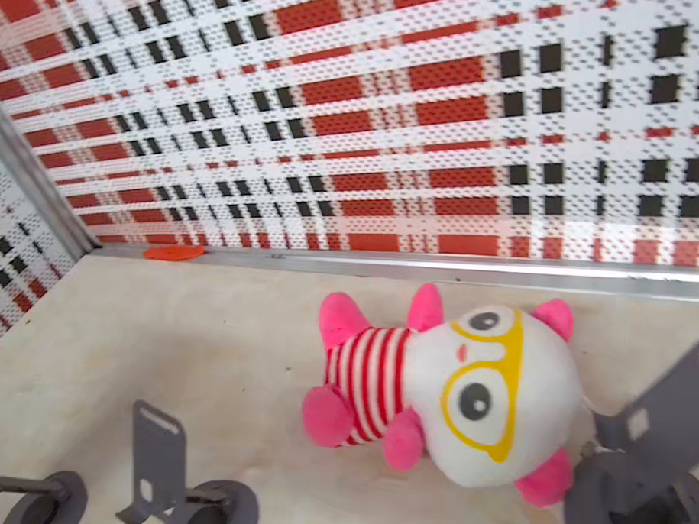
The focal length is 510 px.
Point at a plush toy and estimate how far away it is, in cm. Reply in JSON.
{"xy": [465, 389], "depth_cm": 32.4}
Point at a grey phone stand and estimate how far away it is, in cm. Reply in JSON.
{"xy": [211, 516], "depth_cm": 40.0}
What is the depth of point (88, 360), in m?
0.610
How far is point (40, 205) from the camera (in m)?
0.804
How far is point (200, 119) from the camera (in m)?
0.604
